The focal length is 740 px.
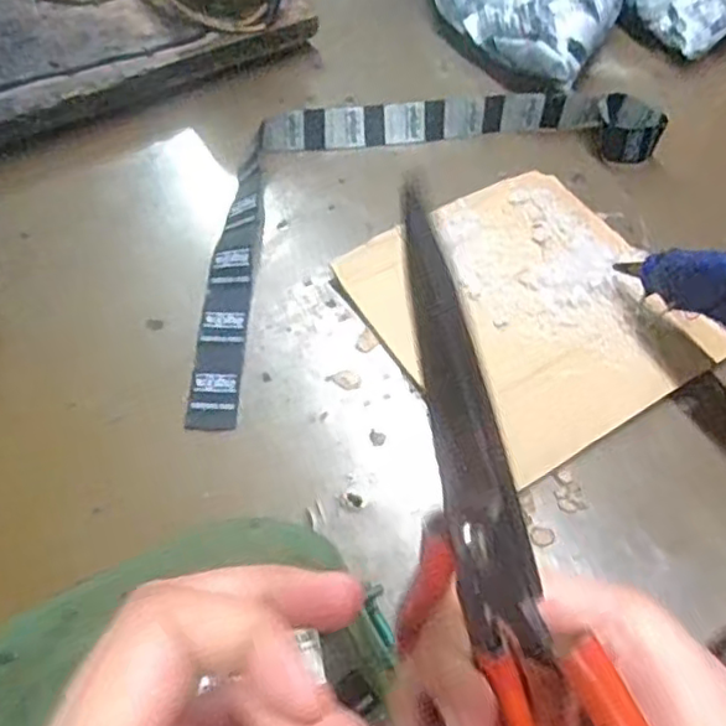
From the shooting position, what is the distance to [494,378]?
370 mm

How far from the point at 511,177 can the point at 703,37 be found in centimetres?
19.2

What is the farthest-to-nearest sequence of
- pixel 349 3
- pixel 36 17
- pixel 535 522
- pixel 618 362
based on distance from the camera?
pixel 349 3 > pixel 36 17 > pixel 618 362 > pixel 535 522

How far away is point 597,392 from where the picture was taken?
1.205 ft

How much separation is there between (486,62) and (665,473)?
30.2 cm

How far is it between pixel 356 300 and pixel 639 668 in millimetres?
255

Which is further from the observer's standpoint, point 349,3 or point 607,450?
point 349,3

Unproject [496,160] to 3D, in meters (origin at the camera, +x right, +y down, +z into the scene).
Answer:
(0.083, -0.127, 0.464)

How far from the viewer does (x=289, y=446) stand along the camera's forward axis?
1.132ft

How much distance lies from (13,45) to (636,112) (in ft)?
1.268

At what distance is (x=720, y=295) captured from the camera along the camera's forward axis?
13.27 inches

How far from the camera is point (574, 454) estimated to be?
35.2 centimetres

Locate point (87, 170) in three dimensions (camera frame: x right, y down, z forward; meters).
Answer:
(-0.159, -0.111, 0.427)

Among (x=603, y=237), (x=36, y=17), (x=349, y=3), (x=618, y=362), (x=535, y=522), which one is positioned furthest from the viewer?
(x=349, y=3)

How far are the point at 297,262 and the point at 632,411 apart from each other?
0.621 ft

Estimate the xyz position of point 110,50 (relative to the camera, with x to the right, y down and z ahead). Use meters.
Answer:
(-0.153, -0.190, 0.449)

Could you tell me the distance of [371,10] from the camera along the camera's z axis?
22.53 inches

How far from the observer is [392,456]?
0.346m

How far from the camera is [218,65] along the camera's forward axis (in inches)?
18.43

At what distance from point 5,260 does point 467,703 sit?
0.333 meters

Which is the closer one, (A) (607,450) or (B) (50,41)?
(A) (607,450)

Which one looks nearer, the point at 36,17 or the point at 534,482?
the point at 534,482

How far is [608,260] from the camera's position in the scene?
40.7cm
